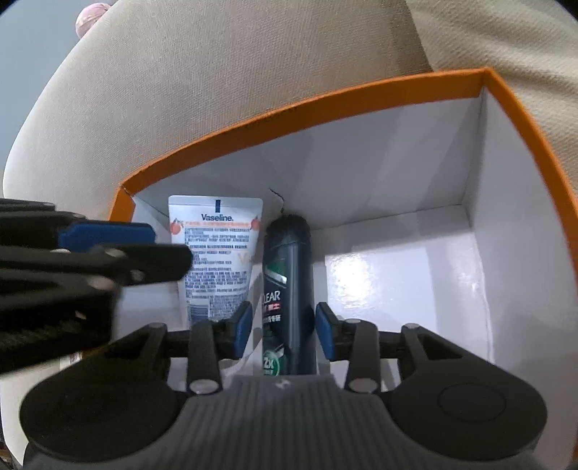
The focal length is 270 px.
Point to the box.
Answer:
(361, 98)

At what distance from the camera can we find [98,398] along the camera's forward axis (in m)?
0.04

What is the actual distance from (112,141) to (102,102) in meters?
0.06

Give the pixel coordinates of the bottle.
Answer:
(289, 285)

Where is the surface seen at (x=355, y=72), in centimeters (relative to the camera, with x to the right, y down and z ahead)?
(5.6, -16.2, 20.6)

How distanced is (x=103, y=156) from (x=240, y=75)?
0.23m

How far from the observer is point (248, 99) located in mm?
235

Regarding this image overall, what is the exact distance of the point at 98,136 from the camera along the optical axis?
0.868ft

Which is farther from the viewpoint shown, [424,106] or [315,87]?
[315,87]

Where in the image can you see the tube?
(216, 253)

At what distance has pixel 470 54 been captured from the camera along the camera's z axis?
0.10 meters

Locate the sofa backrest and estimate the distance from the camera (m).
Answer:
(216, 90), 0.229 m

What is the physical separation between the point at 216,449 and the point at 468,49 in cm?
19.8

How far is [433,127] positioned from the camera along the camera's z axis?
0.444 ft

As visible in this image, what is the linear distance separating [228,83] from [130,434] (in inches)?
10.82

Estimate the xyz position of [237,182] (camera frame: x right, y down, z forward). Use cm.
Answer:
(-3.9, -4.5, 17.6)

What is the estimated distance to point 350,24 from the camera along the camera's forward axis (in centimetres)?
17.1

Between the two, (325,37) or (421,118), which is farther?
(325,37)

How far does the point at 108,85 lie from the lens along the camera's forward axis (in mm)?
218

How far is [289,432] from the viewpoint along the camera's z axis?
4.3 cm

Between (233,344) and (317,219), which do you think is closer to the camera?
(233,344)
